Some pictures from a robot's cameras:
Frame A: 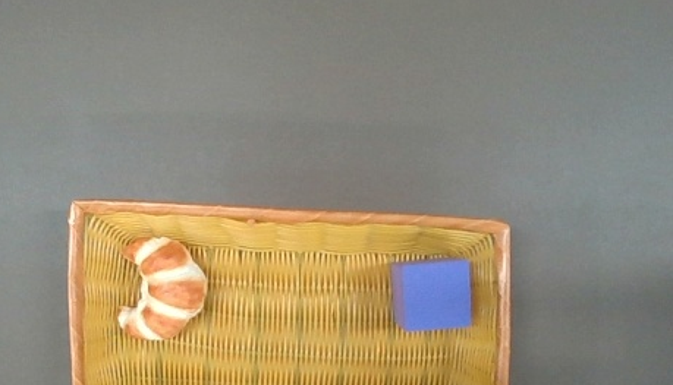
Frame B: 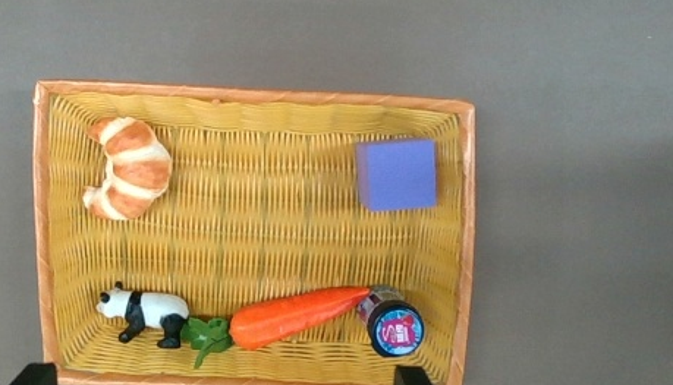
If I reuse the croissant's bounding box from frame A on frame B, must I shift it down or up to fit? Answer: up
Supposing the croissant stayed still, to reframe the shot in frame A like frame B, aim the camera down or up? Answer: down
